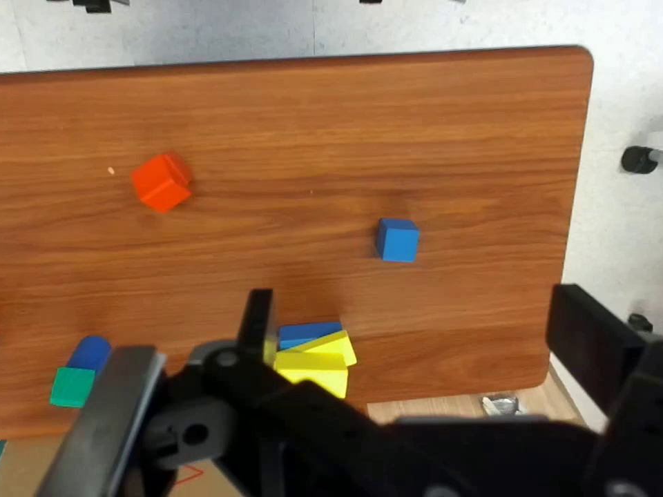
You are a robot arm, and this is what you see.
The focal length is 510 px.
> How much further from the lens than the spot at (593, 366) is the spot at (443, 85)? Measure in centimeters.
28.1 centimetres.
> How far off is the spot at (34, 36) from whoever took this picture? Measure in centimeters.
105.1 centimetres.
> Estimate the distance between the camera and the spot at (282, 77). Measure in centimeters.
40.3 centimetres.
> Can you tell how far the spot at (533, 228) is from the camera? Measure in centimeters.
47.3 centimetres.
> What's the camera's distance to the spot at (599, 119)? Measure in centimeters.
119.6 centimetres.
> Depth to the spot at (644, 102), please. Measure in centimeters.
118.8 centimetres.
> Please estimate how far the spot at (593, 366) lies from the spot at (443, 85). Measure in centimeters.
32.6 centimetres.
